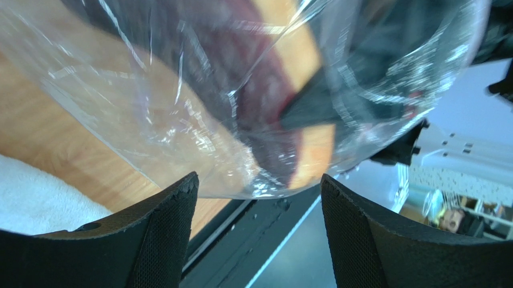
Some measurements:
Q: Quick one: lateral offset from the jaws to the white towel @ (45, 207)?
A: left by 150 mm
